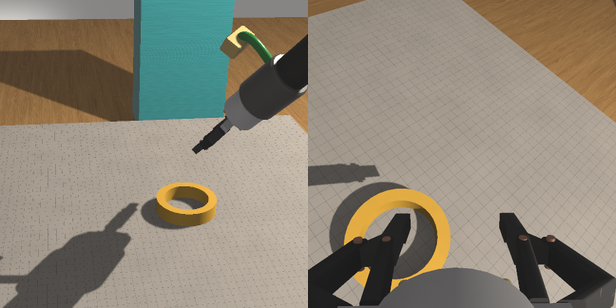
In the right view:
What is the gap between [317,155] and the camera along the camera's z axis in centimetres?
30.5

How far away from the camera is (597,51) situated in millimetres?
1976

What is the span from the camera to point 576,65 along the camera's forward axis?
1838 millimetres

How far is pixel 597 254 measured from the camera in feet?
1.009

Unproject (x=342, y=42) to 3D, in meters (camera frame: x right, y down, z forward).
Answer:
(-0.188, -0.176, 0.402)

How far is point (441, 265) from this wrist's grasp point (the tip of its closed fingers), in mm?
98

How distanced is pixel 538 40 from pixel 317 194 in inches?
78.22

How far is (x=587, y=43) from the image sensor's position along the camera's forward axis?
2000 millimetres

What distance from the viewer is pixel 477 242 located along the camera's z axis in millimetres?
289

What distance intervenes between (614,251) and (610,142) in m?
0.168

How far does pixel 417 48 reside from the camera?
0.427m

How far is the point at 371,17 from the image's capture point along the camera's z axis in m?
0.444

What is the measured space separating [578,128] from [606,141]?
0.047 m

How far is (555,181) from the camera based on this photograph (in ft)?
1.140

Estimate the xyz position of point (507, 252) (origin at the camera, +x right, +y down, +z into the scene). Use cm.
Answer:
(5.2, 11.2, 28.9)

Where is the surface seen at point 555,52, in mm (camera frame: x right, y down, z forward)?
(683, -739, 1868)

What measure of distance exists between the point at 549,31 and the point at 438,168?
6.724 ft

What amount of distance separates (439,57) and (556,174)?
262 mm

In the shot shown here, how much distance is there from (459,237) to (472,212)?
3.3 cm
